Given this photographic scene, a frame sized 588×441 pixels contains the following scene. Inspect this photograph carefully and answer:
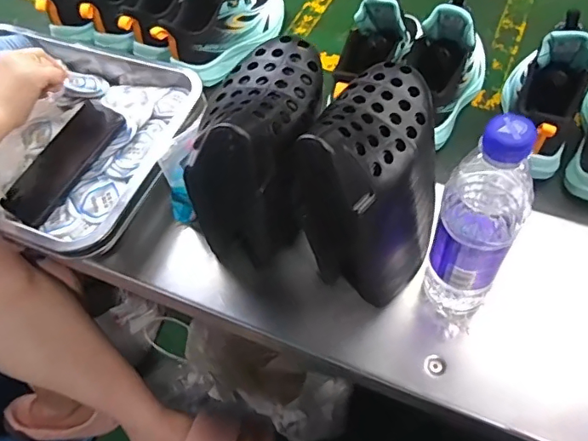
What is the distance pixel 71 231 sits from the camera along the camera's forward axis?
52.7 centimetres

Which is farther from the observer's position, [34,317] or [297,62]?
[34,317]

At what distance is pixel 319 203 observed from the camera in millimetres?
388

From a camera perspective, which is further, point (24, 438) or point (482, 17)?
point (24, 438)

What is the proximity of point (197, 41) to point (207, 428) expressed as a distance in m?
0.529

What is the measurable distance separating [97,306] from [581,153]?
32.23 inches

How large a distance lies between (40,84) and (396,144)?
1.318 feet

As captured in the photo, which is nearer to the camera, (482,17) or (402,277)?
(402,277)

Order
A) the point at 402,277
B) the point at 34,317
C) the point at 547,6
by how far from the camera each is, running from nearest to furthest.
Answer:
1. the point at 402,277
2. the point at 34,317
3. the point at 547,6

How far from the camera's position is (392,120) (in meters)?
0.395

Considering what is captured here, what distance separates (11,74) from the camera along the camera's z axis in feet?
1.771

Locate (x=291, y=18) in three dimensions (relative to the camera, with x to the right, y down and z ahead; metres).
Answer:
(-0.003, -0.316, 0.774)

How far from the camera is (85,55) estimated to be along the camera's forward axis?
658 mm

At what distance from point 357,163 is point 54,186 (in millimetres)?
400

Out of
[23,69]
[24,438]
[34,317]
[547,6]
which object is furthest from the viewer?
[24,438]

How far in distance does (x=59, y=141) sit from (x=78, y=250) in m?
0.174

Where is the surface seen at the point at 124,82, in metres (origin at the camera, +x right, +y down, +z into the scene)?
(-0.219, -0.179, 0.651)

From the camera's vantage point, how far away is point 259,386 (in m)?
1.009

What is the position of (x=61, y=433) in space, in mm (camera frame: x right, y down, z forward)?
(-430, 396, 939)

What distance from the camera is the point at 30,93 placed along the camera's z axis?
54.8 centimetres

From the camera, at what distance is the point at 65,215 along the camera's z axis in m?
0.538

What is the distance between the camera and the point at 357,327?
0.487 m
